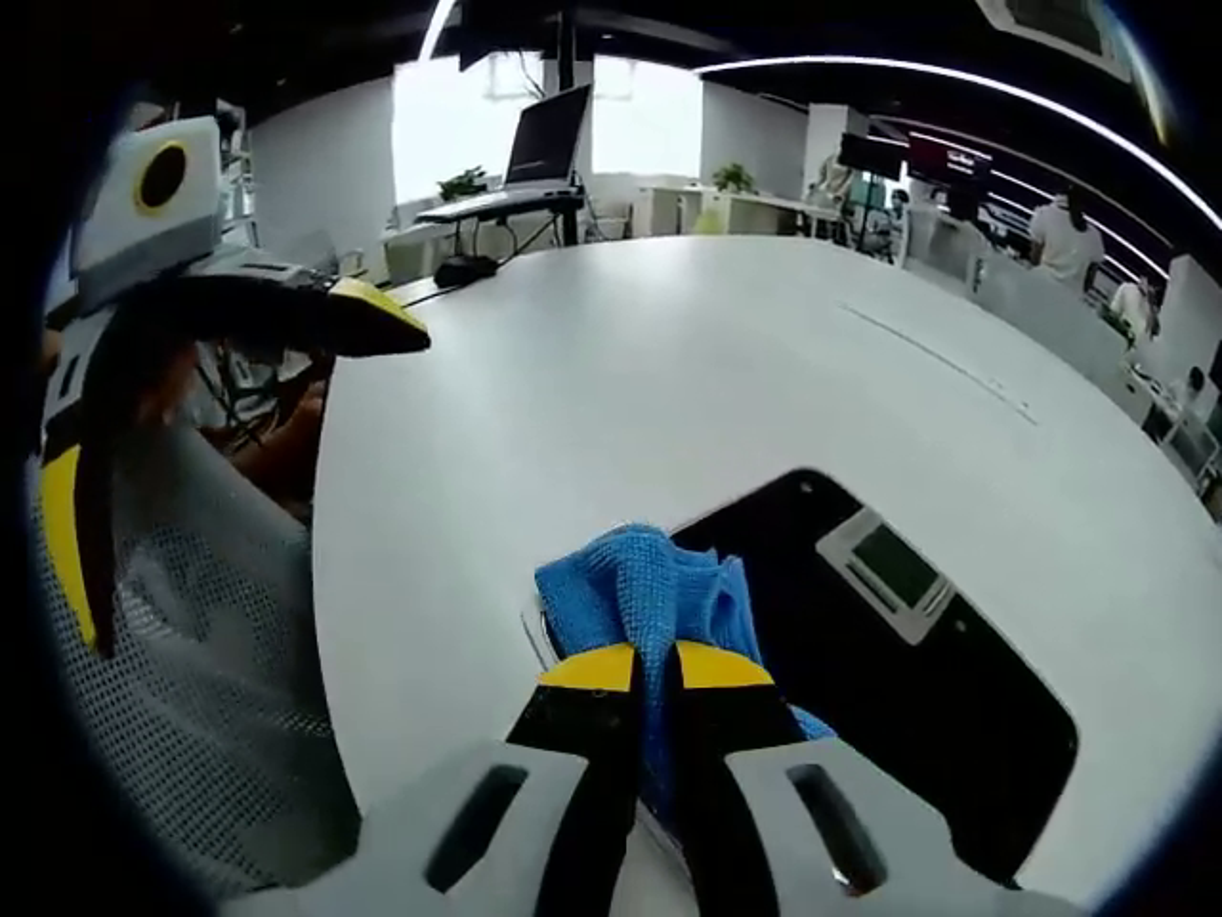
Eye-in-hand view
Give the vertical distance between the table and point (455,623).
0.000 m
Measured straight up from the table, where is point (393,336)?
0.089 m
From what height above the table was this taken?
0.139 m
